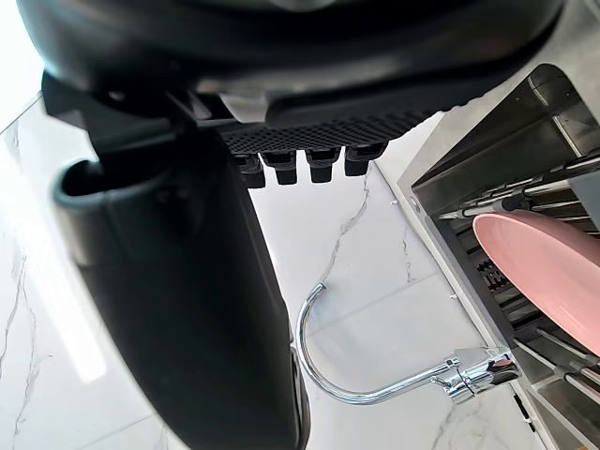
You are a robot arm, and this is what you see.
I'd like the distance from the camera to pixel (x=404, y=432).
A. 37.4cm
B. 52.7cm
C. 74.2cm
B
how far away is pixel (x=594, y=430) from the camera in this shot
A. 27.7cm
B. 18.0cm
A
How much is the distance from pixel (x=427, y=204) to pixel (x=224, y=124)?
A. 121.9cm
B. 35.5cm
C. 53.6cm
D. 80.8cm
B
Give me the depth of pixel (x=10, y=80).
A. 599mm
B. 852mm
A
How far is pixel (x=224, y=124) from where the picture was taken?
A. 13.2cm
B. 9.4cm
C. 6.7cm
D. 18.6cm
C
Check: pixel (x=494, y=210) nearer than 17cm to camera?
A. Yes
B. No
B
